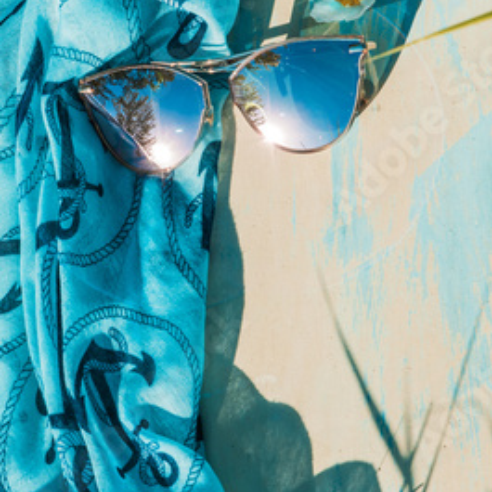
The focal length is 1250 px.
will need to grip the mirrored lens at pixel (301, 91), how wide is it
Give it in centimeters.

About 6.1 centimeters, judging by the image.

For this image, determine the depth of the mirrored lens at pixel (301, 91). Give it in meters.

I'd estimate 0.628 meters.

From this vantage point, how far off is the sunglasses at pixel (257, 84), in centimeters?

Around 62.9 centimeters.

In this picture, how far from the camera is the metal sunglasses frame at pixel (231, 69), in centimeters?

The camera is 63.4 centimeters from the metal sunglasses frame at pixel (231, 69).

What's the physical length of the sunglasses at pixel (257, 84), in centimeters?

Estimated 13.7 centimeters.

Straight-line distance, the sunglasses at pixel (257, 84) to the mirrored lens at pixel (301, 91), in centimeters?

2.3 centimeters

